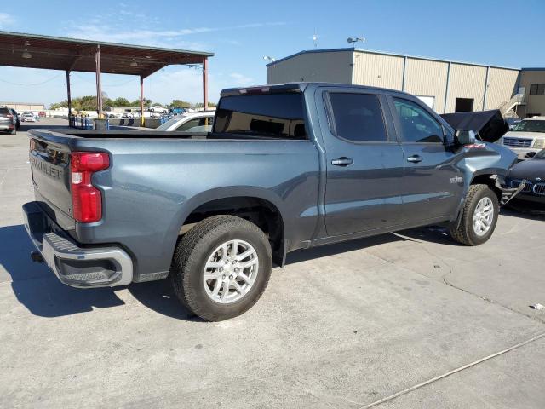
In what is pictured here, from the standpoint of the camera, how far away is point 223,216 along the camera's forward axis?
137 inches

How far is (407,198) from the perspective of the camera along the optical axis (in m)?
4.69

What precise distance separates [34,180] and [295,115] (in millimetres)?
2484

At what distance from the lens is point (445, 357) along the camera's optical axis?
122 inches

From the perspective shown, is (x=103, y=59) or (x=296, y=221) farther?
(x=103, y=59)

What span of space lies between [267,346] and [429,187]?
2.74 meters

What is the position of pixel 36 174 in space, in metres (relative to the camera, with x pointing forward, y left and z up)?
(3.98, 2.12, 0.27)

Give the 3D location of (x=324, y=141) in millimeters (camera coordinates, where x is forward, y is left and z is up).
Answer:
(3926, -464, 562)

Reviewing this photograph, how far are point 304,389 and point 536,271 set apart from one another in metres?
3.47

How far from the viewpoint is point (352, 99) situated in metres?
4.31

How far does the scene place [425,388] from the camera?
274cm

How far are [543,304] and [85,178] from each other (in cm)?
399

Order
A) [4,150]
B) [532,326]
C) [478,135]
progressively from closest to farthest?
[532,326], [478,135], [4,150]

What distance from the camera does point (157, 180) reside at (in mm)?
3018

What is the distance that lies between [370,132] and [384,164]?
35 centimetres

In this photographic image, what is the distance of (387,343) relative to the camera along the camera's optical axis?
129 inches

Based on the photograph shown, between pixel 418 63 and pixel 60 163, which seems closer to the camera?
pixel 60 163

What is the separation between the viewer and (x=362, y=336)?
337 cm

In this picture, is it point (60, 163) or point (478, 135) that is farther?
point (478, 135)

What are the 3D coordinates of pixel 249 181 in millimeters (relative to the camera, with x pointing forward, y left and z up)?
(3441, 182, 175)

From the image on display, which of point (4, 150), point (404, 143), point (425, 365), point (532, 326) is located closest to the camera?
point (425, 365)

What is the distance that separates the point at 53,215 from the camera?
3545 millimetres

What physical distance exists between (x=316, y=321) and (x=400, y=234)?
122 inches
